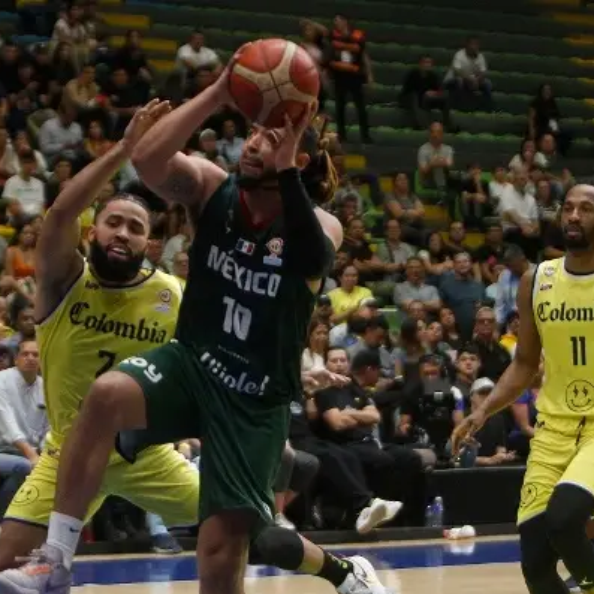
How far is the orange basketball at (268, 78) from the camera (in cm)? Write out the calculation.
Edges: (228, 83), (320, 83)
Actual size ≈ 27.2 cm
Size in the image = 320 - 228 = 92 px
Focal length ≈ 1950 px
Depth = focal length · actual size / size in the image = 1950 · 27.2 / 92 = 576.5 cm
